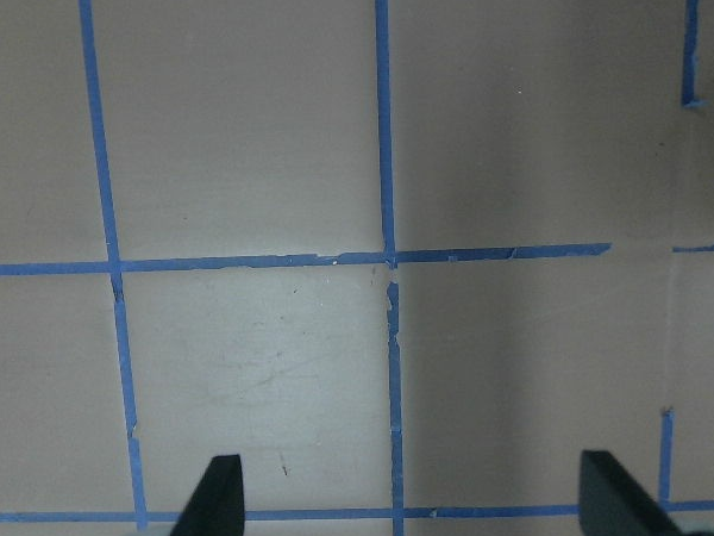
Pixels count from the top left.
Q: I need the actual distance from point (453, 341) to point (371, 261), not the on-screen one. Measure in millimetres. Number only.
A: 101
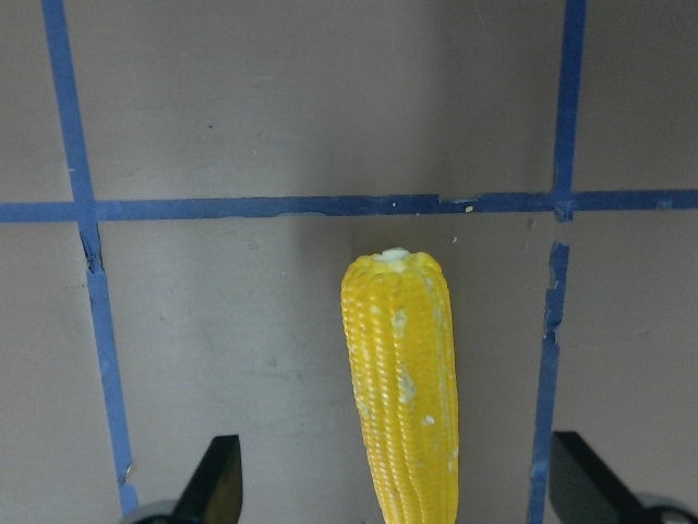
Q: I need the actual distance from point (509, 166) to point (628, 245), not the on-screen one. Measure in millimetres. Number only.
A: 77
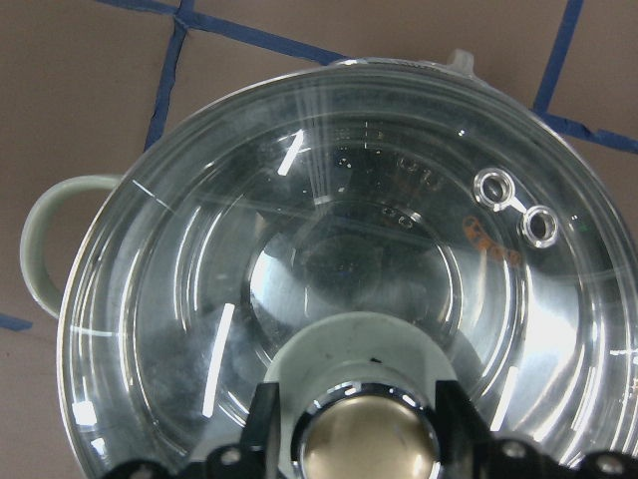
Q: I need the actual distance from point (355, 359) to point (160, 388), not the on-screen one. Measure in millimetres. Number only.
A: 100
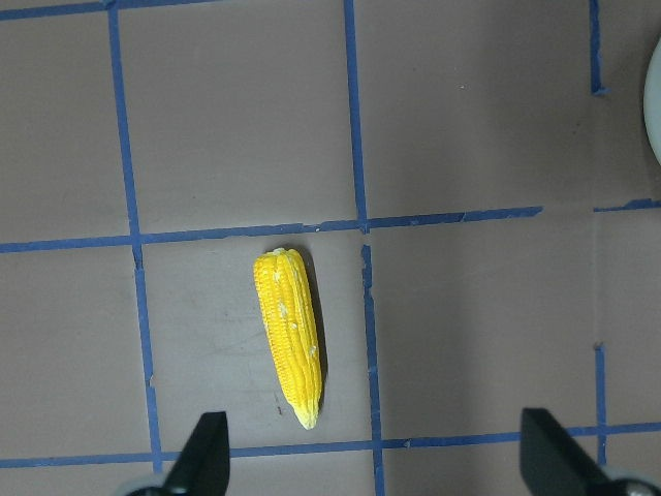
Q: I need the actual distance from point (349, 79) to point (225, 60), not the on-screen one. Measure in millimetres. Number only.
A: 127
